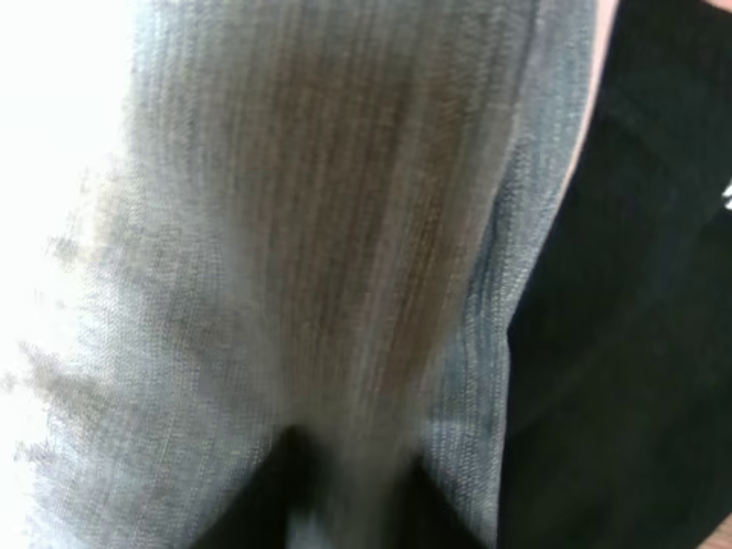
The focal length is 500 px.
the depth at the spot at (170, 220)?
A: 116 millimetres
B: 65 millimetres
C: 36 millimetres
A: 116 millimetres
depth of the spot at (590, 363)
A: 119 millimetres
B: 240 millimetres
A: 119 millimetres
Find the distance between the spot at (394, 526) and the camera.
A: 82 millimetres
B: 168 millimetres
A: 82 millimetres
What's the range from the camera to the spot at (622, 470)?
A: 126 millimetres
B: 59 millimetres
A: 126 millimetres
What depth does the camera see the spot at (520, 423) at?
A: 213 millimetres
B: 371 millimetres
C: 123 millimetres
C: 123 millimetres
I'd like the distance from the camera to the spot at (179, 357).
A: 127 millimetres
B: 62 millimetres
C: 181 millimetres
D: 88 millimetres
A: 127 millimetres
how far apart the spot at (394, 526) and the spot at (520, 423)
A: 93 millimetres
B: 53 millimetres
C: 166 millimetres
B: 53 millimetres
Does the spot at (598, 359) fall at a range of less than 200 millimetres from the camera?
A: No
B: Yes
B: Yes
